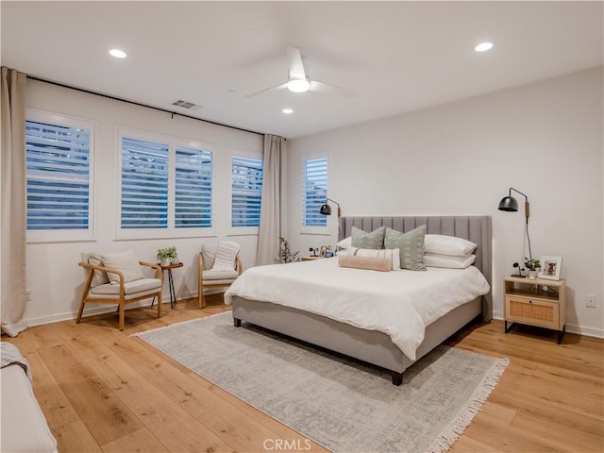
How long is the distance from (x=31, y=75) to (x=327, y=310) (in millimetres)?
4074

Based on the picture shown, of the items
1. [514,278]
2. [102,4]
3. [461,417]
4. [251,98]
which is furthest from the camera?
[251,98]

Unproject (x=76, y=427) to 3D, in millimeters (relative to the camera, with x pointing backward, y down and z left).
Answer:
(-1972, 1188, 1334)

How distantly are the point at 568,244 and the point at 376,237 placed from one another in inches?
79.2

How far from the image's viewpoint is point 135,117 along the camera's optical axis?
453cm

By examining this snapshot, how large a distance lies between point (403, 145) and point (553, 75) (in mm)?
1812

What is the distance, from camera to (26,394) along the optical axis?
1277 mm

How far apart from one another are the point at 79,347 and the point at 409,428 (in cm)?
300

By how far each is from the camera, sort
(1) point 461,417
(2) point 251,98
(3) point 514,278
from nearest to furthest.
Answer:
(1) point 461,417 < (3) point 514,278 < (2) point 251,98

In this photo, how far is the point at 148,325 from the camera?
388 centimetres

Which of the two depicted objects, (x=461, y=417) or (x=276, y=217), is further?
(x=276, y=217)

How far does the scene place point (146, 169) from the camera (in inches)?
183

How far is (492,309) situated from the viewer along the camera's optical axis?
4.02m

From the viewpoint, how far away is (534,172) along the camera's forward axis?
3.74 meters

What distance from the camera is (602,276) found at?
3367 millimetres

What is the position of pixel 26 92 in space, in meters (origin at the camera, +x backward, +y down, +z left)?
(-3.70, -1.49, 3.06)

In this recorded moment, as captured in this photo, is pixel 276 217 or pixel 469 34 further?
pixel 276 217

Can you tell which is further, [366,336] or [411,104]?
[411,104]

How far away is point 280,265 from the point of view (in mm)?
3873

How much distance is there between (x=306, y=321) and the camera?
9.74 ft

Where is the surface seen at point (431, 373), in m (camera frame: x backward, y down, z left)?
(-2.62, 1.16, -1.02)

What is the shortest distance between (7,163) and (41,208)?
1.86 ft

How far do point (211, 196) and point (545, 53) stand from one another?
4538 millimetres
